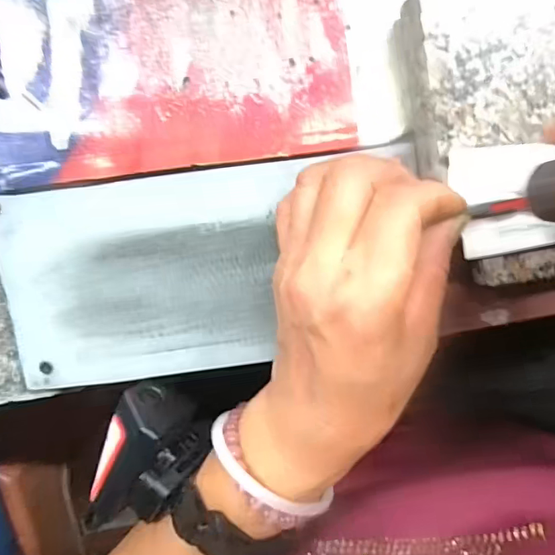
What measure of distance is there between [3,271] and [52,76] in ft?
0.305

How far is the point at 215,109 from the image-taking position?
23.2cm

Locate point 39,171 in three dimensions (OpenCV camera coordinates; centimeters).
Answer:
(-10.7, -4.9, 23.7)

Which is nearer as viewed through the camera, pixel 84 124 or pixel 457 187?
pixel 457 187

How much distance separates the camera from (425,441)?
0.303m

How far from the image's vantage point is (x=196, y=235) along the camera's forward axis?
23.3cm

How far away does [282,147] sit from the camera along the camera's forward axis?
0.230m

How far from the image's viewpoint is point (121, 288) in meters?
0.237

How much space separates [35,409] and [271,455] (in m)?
0.386

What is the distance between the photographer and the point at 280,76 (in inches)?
9.05

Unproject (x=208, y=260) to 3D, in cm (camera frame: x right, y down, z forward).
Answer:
(-3.1, -0.8, 23.4)

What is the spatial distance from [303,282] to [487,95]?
11.8 centimetres

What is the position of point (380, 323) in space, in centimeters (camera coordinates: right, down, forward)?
(3.7, 1.6, 16.6)

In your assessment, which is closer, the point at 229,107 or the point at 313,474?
the point at 313,474

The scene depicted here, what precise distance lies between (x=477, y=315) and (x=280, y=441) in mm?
115

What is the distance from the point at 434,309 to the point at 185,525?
0.150 metres

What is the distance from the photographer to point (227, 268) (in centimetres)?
23.4

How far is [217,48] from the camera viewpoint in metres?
0.230

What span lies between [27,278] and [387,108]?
18.6 centimetres

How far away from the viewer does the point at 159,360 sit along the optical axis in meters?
0.241
